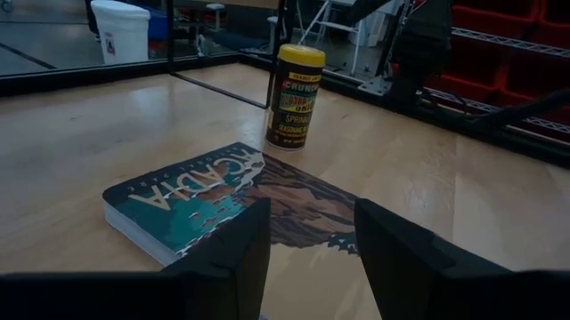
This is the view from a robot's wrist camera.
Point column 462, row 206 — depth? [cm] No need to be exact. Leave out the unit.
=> 30
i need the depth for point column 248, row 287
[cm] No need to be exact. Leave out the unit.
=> 7
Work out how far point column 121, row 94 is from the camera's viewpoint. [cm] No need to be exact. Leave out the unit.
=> 39
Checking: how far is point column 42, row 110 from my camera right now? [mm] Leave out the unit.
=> 311
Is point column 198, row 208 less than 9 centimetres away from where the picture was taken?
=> Nope.
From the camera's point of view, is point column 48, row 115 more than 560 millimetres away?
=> Nope.
